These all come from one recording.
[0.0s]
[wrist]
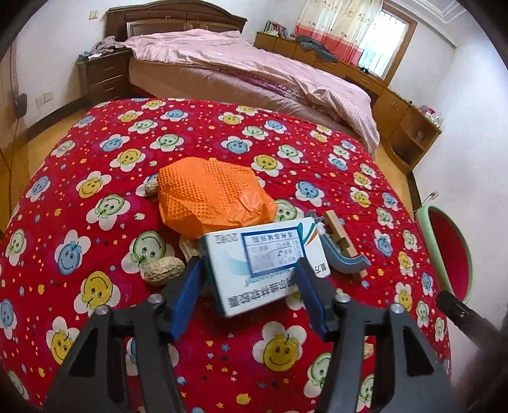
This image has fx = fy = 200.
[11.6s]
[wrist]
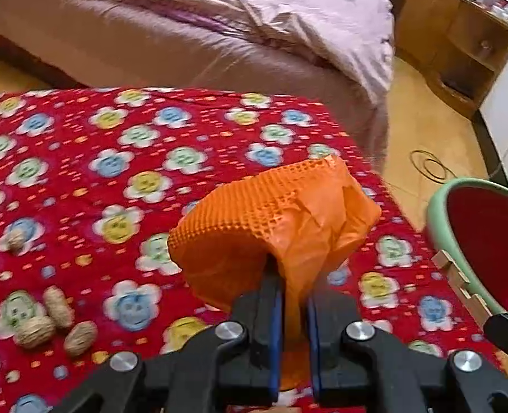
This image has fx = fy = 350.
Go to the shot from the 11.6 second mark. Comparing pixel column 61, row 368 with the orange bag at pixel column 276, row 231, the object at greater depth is pixel column 61, row 368.
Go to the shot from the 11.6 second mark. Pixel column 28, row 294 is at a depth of 0.20 m.
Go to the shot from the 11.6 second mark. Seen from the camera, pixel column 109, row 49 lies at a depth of 0.97 m.
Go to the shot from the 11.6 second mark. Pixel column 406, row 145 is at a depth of 1.63 m.
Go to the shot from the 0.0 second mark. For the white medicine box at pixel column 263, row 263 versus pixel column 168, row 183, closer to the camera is the white medicine box at pixel column 263, row 263.
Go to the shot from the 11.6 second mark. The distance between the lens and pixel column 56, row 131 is 0.32 m.
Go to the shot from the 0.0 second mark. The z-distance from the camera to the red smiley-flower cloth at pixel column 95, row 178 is 0.15 m.
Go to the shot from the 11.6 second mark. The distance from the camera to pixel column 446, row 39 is 2.21 m.
